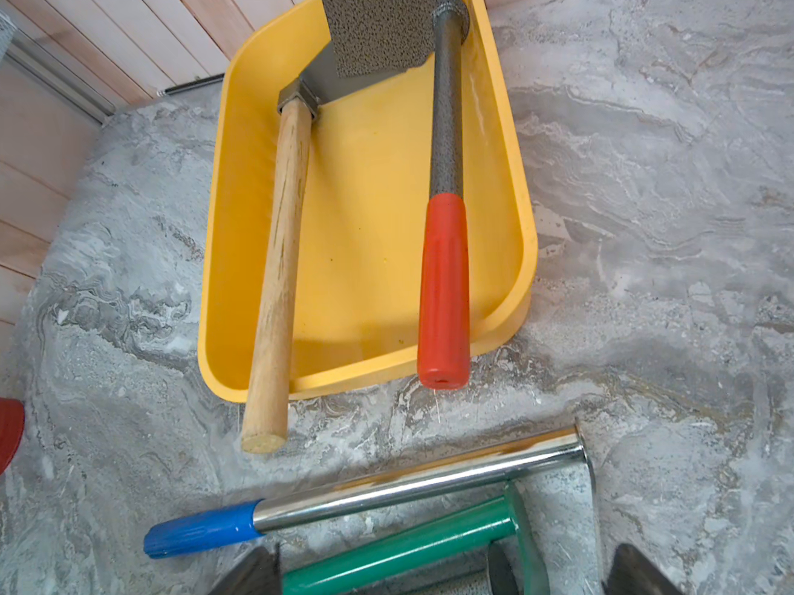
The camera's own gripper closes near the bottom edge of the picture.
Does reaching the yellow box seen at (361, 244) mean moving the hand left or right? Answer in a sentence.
To line up with the yellow box seen at (361, 244), the gripper must shift left.
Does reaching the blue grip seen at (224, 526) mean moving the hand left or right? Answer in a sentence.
To line up with the blue grip seen at (224, 526), the gripper must shift left.
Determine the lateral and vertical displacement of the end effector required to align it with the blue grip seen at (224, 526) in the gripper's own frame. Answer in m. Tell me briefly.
Move 0.167 m to the left and 0.165 m down.
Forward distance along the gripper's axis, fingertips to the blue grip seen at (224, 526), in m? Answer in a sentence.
The gripper's remaining advance to be level with the blue grip seen at (224, 526) is 0.149 m.
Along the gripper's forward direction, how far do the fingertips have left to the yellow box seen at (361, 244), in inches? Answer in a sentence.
The approach-axis offset between the TCP and the yellow box seen at (361, 244) is 11.5 in.
